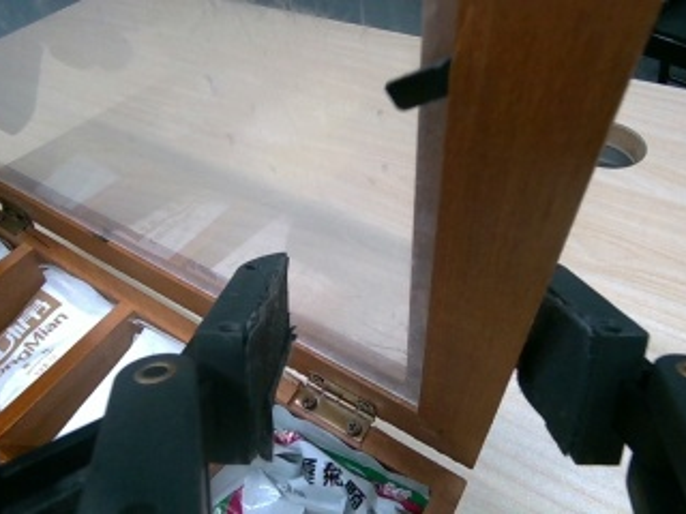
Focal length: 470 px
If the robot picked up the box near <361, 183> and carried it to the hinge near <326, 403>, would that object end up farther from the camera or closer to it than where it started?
farther
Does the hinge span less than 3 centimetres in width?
yes
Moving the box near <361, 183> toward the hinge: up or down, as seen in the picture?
down
